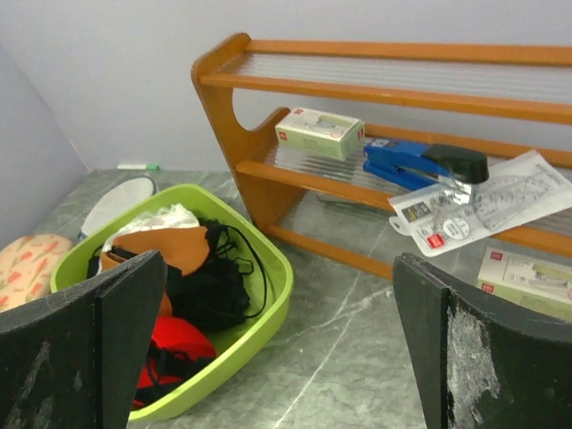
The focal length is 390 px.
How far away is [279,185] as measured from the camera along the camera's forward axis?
2.127ft

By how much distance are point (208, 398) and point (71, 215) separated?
572mm

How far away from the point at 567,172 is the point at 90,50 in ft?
2.624

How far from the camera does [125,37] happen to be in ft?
2.284

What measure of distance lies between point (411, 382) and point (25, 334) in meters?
0.446

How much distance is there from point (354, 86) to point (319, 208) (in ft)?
1.089

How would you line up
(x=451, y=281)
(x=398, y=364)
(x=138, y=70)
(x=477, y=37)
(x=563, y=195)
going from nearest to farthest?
(x=451, y=281)
(x=563, y=195)
(x=398, y=364)
(x=477, y=37)
(x=138, y=70)

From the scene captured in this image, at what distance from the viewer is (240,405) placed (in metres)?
0.468

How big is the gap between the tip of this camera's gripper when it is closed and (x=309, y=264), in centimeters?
45.6

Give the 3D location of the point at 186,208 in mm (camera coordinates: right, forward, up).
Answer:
(-175, 687, 10)

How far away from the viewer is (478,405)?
80 mm

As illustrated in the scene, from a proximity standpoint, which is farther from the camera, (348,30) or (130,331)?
(348,30)

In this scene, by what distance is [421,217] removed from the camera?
1.272ft

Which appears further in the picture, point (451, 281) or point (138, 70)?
point (138, 70)

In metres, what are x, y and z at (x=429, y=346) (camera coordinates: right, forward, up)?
(0.040, 0.108, -0.037)

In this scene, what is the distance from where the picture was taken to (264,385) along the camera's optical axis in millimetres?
480

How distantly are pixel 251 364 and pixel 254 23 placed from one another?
19.62 inches

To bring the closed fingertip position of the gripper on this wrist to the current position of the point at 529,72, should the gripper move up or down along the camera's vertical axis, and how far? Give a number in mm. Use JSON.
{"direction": "up", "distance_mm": 139}

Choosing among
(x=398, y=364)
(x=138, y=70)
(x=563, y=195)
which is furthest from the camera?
(x=138, y=70)

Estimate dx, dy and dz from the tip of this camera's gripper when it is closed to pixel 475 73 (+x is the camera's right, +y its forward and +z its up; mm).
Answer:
(173, 191, 144)

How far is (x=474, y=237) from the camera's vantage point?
36.1 cm

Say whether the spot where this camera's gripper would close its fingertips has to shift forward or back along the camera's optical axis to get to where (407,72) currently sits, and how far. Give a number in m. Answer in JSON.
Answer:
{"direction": "forward", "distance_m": 0.217}

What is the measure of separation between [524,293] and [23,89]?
1.006m

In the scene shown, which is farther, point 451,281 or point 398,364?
point 398,364

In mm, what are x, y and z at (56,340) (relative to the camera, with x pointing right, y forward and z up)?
(-48, 82, -27)

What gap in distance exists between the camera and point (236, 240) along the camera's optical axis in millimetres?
632

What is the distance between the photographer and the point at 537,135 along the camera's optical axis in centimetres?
49.7
